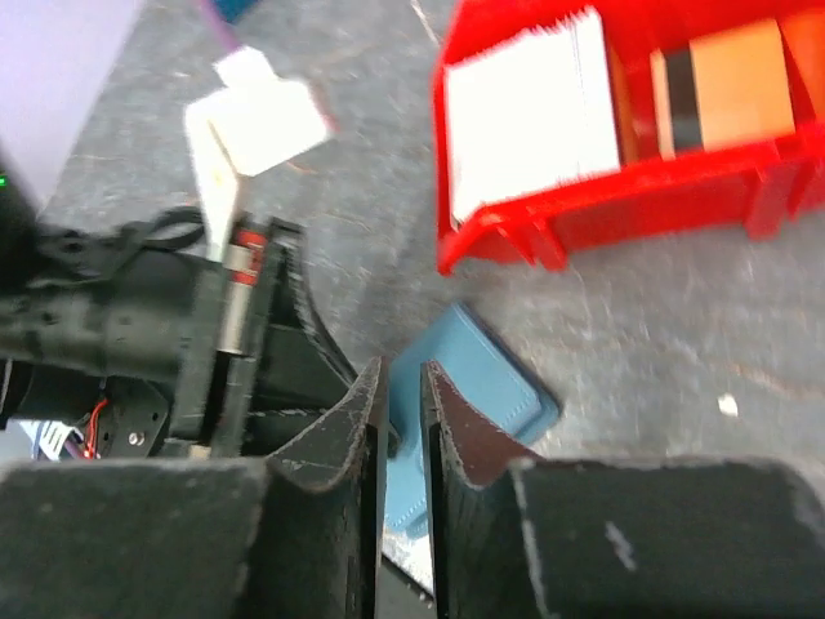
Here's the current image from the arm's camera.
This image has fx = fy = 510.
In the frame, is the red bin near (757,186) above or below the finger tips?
above
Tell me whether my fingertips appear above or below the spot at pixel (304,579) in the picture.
above
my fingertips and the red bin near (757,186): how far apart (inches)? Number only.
5.5
